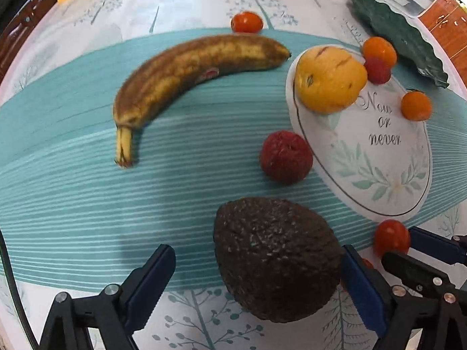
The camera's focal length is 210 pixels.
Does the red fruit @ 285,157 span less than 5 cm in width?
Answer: Yes.
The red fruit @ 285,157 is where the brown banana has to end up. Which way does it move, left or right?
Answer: Right.
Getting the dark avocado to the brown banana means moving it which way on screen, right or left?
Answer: Left.
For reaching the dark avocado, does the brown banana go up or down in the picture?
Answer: Down.
